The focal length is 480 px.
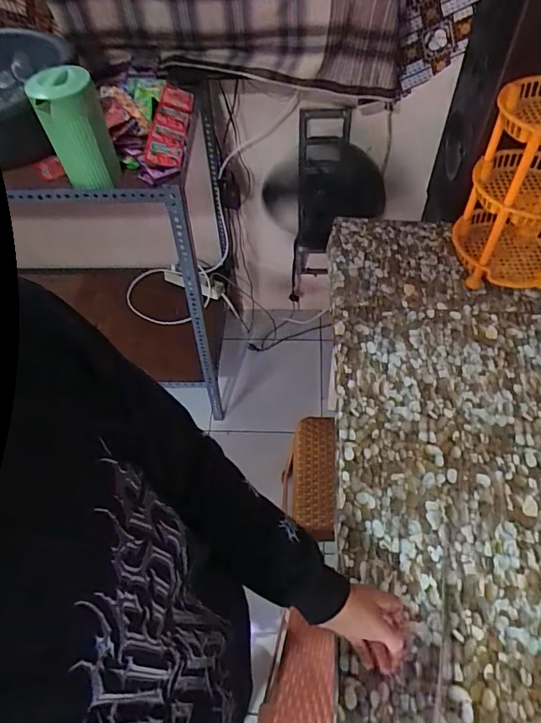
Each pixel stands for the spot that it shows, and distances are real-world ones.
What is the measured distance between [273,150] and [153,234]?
0.493 metres

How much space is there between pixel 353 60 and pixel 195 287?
0.620 meters

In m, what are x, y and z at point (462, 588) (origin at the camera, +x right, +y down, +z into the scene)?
(0.283, 0.333, 0.695)

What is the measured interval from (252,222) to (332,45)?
2.045ft

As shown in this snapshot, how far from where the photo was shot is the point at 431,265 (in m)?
1.059

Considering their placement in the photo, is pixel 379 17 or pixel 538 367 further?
pixel 379 17

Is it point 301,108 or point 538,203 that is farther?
point 301,108

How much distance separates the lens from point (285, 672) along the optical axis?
3.024 feet

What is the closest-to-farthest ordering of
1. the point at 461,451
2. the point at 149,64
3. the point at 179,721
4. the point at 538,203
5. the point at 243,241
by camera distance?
the point at 179,721 < the point at 461,451 < the point at 538,203 < the point at 149,64 < the point at 243,241

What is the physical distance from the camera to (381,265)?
1.056 meters

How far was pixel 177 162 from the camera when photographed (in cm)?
94.1

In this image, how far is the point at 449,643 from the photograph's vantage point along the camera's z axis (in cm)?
66.3

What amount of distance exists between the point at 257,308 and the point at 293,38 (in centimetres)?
93.5

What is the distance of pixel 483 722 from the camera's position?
0.613 meters

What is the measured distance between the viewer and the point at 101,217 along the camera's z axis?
163.7 centimetres

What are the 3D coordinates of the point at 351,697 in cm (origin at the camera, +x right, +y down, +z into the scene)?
(11.0, 45.2, 63.8)

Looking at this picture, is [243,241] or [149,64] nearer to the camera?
[149,64]

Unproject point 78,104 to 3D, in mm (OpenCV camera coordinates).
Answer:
(-334, -445, 831)

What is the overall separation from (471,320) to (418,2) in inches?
30.35

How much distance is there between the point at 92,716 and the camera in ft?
0.796

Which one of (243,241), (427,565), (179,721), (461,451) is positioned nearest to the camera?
(179,721)

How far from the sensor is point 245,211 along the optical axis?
1542 millimetres

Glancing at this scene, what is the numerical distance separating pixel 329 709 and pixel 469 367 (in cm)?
68.8
